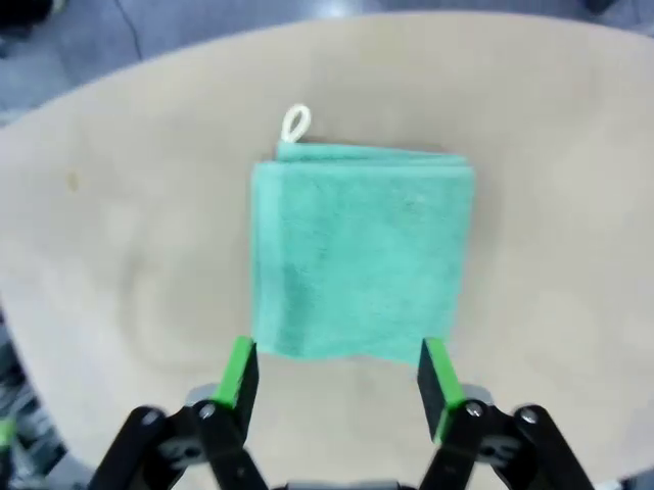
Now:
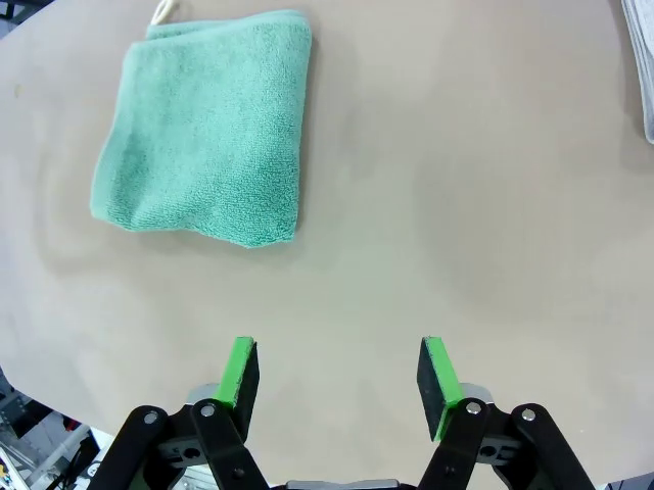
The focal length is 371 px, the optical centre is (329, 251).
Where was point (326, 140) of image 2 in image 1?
[477, 271]
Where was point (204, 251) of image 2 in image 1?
[357, 361]
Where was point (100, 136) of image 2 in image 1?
[225, 253]
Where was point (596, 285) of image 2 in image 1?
[643, 348]
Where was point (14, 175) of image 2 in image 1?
[90, 276]
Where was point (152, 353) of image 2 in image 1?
[287, 440]
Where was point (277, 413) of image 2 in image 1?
[406, 469]
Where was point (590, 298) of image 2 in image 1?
[638, 357]
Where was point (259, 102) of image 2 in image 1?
[437, 253]
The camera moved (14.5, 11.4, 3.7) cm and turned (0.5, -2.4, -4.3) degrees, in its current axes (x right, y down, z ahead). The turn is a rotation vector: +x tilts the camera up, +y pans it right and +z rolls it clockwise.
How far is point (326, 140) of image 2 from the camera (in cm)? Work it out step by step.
Same point in image 1: (477, 271)
Lens distortion: too large to triangulate
Depth: about 26.9 cm
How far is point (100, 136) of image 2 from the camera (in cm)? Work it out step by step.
Same point in image 1: (225, 253)
Lens distortion: too large to triangulate
Depth: about 31.0 cm
